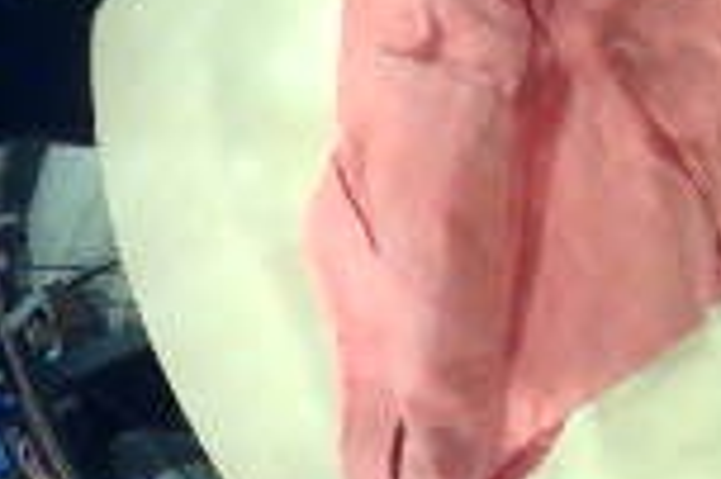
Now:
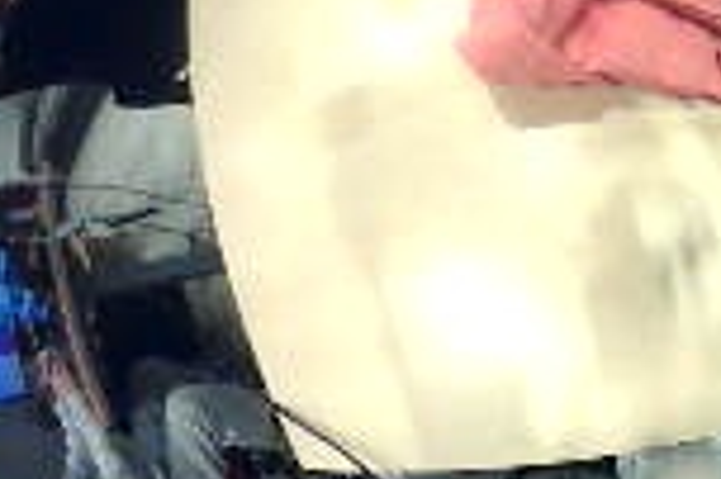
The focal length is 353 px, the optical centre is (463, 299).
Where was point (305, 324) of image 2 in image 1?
out of view
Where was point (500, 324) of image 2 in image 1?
out of view
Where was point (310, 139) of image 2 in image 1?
[264, 307]
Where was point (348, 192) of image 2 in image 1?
[334, 388]
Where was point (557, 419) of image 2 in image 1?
out of view
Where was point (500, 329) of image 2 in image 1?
out of view
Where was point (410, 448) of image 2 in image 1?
out of view
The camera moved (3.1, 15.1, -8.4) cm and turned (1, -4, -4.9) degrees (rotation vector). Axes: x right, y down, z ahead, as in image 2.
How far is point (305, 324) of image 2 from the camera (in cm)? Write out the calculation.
Same point in image 1: out of view, so can't triangulate
Estimated depth ≈ 35.2 cm
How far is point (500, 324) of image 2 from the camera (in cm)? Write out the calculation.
Same point in image 1: out of view, so can't triangulate
Estimated depth ≈ 28.3 cm
